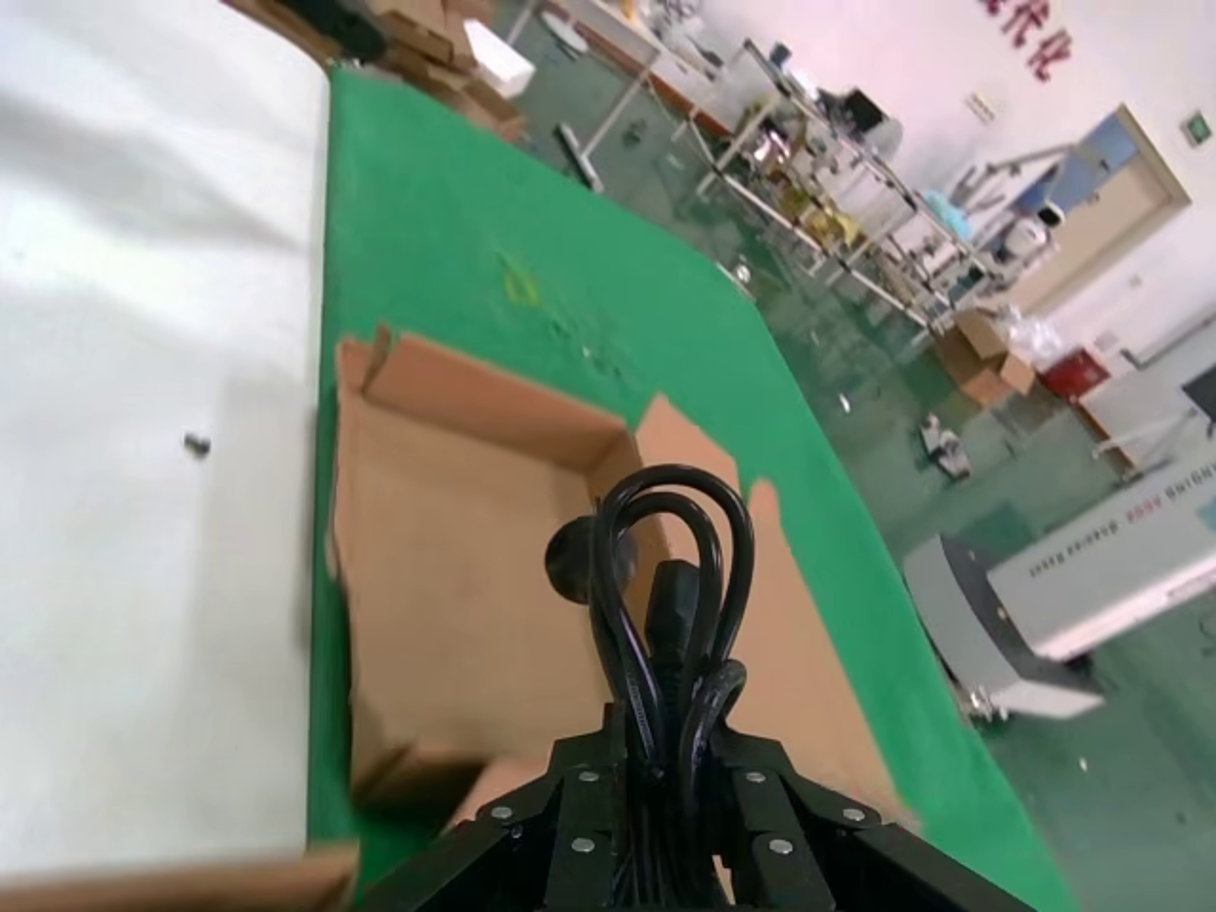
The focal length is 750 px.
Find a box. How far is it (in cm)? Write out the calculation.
Location: (973, 352)
Opposite edges: (952, 329), (1010, 394)
Span in the image = √((1010 - 952)² + (394 - 329)²) = 87 px
Actual span ≈ 60.7 cm
Distance = focal length × actual span / span in the image = 750 × 60.7 / 87 = 523.3 cm
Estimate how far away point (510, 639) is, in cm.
41.1
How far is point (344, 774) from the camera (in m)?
0.309
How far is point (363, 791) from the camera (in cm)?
29.9
